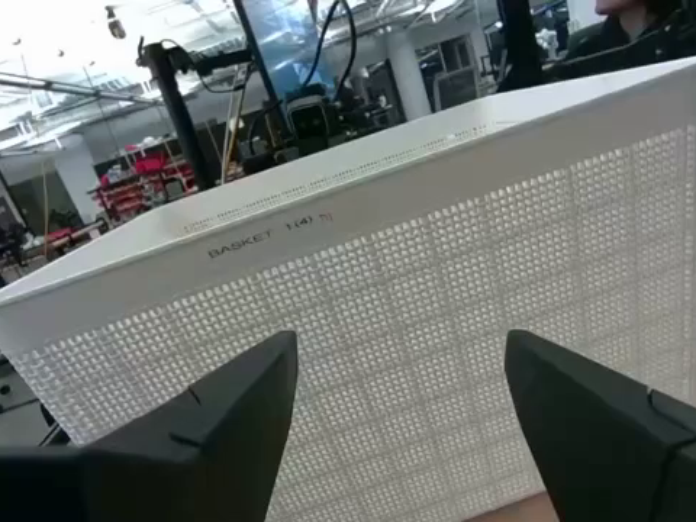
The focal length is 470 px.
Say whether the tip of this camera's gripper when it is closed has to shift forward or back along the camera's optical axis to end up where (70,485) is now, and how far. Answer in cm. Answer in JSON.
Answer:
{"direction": "back", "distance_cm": 7.3}

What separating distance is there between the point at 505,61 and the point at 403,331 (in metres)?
0.650

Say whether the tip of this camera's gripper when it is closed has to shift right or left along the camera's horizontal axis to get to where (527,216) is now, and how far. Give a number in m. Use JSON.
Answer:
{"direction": "right", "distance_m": 0.051}

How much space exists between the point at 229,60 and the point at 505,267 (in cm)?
115.1

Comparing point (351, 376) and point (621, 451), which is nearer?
point (621, 451)

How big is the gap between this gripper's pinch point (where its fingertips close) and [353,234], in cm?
6.0

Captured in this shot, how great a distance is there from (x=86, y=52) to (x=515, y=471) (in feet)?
17.257

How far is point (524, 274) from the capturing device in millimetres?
176

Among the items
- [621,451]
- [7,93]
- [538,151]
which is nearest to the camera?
[621,451]

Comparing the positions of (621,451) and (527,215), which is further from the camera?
(527,215)

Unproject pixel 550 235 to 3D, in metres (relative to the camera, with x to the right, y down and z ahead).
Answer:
(0.075, -0.009, 0.172)

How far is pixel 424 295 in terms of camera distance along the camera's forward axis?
0.172 metres

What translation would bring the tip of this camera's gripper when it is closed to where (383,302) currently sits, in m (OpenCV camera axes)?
(0.000, -0.005, 0.063)

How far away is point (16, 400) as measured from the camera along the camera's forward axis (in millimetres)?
3325

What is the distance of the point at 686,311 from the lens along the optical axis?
0.197m

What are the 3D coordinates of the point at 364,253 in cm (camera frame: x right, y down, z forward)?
(0.6, -0.3, 16.4)

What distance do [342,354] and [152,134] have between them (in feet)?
16.926

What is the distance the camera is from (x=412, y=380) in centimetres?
18.6

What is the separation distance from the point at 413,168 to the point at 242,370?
0.318 feet

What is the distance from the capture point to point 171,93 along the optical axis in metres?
1.153

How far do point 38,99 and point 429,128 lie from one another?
16.970ft

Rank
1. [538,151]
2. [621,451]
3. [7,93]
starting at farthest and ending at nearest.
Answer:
[7,93] → [538,151] → [621,451]

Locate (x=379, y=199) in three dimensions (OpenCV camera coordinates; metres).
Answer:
(0.010, -0.020, 0.157)

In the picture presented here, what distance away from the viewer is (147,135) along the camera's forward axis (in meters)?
4.762

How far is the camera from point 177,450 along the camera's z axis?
56 millimetres

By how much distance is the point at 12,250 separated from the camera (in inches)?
164.73

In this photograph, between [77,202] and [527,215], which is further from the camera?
[77,202]
